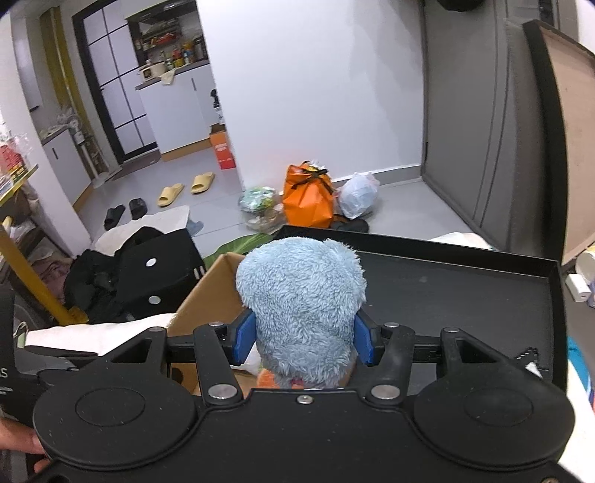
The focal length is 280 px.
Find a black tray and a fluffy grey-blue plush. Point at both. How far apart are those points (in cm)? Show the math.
Black tray: at (505, 299), depth ≈ 27.7 cm
Fluffy grey-blue plush: at (304, 287), depth ≈ 12.3 cm
Gap in the image plane ≈ 25.5 cm
Depth gap = 27.7 − 12.3 = 15.4 cm
Straight-line distance = √(gap in the image plane² + depth gap²) = √(25.5² + 15.4²) = 29.8 cm
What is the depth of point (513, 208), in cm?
34.4
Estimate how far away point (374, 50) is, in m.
0.94
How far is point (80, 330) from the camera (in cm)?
36.1
